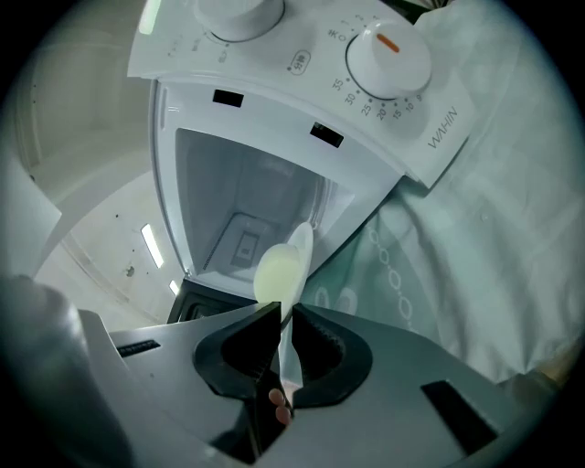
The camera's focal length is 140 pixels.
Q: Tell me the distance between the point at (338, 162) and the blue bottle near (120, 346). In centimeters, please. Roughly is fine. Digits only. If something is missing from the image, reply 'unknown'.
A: unknown
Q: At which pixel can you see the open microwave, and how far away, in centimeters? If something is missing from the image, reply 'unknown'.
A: (246, 211), 45 centimeters
